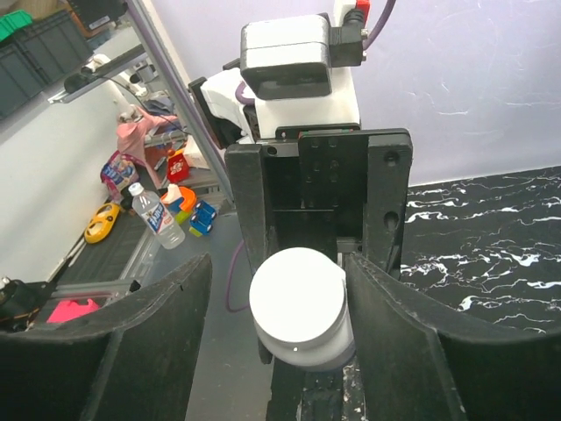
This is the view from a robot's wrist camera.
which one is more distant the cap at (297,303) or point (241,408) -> point (241,408)
